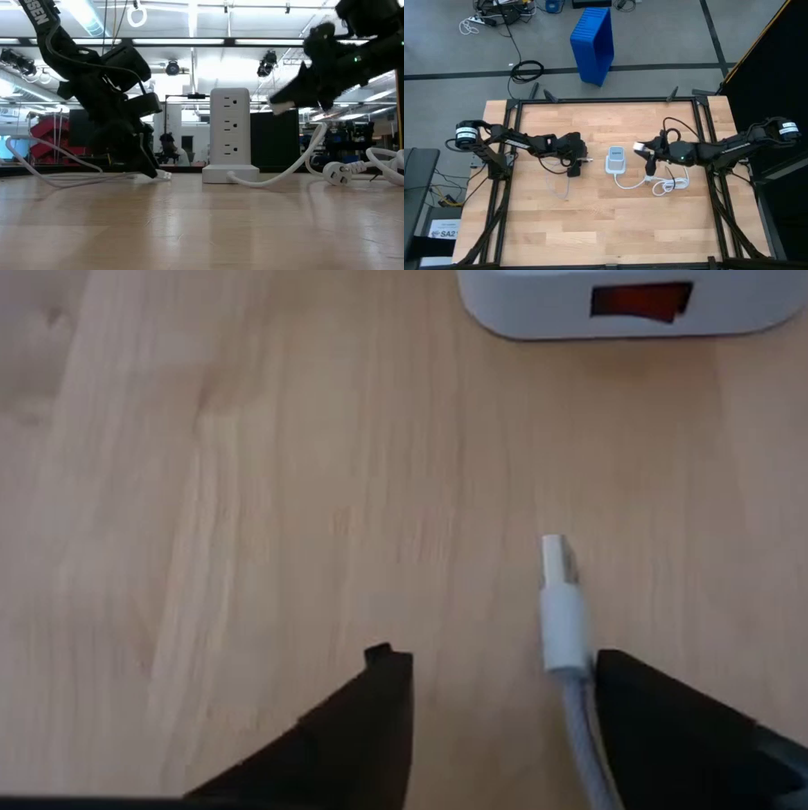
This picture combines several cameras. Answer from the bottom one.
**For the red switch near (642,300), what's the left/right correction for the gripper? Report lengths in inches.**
Maybe 1.4 in right.

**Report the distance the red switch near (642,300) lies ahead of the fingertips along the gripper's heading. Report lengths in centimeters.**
It's 5.1 cm.

